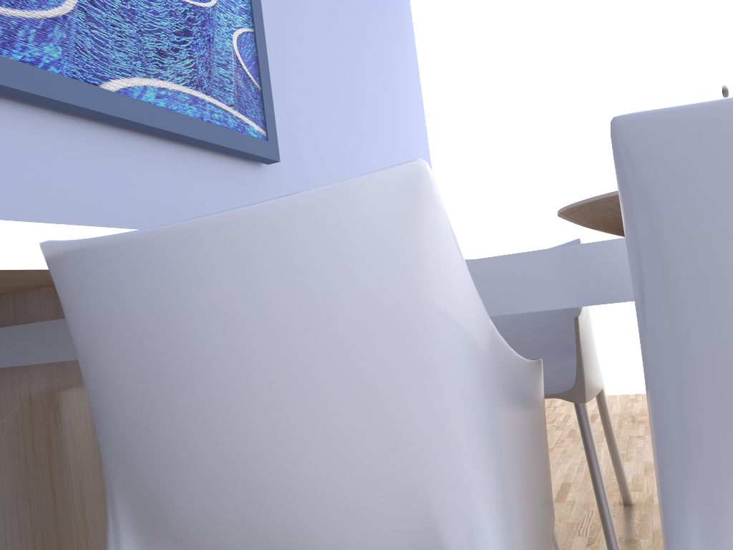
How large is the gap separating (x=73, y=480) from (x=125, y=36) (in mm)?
1064

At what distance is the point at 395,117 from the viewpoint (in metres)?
3.47

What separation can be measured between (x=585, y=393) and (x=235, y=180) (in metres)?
1.22

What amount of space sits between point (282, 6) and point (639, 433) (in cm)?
225

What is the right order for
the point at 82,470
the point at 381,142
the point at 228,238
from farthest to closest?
1. the point at 381,142
2. the point at 82,470
3. the point at 228,238

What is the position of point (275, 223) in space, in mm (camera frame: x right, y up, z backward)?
(-72, 41, -501)

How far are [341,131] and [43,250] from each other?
7.37ft

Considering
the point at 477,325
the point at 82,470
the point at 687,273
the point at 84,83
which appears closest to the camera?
the point at 687,273

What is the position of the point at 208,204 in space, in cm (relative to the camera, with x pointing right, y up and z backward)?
(-47, 21, -189)

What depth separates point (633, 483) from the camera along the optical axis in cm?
204

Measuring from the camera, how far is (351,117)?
2929 millimetres

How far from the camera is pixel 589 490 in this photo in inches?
79.6

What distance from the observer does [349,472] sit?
53cm

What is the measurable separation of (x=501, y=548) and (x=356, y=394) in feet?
0.59

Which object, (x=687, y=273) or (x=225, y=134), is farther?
(x=225, y=134)

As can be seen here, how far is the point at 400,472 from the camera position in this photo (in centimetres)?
53

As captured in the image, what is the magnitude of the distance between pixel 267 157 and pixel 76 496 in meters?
1.28

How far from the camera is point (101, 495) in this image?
105 cm

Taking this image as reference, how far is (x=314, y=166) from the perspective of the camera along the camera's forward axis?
254 cm

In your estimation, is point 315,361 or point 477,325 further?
point 477,325

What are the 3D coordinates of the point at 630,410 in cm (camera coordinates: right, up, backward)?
(129, -66, -309)

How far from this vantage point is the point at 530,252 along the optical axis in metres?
0.70

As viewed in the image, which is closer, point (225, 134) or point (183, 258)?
point (183, 258)
